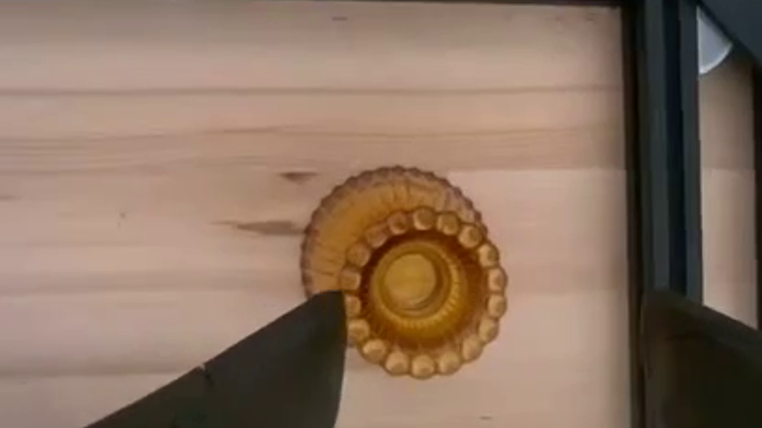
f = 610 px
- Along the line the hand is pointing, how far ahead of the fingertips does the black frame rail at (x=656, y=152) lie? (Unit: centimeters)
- Approx. 11.6 cm.
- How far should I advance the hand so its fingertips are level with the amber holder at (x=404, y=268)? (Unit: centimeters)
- Approx. 3.3 cm.
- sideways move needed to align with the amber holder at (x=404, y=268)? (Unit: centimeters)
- 2.0 cm left.
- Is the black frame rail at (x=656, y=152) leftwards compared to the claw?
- No.
